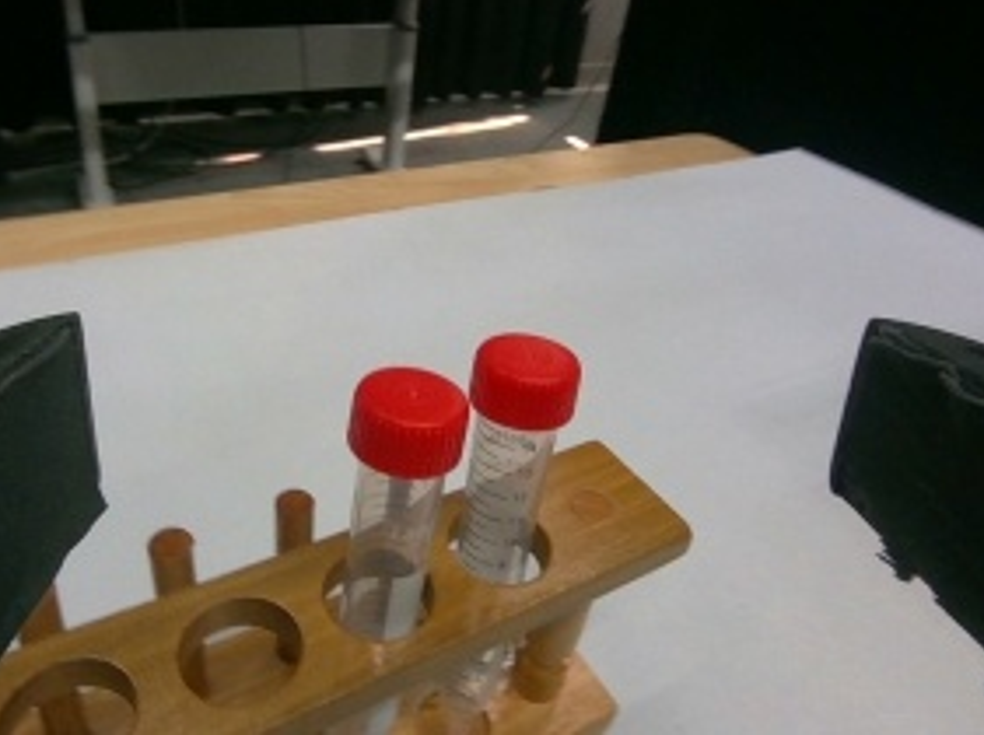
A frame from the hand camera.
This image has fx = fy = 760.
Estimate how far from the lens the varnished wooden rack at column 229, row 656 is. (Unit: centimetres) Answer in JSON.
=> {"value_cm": 20.6}
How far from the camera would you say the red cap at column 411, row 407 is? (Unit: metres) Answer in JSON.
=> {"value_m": 0.131}
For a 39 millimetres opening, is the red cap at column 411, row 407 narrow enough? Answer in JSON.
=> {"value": true}
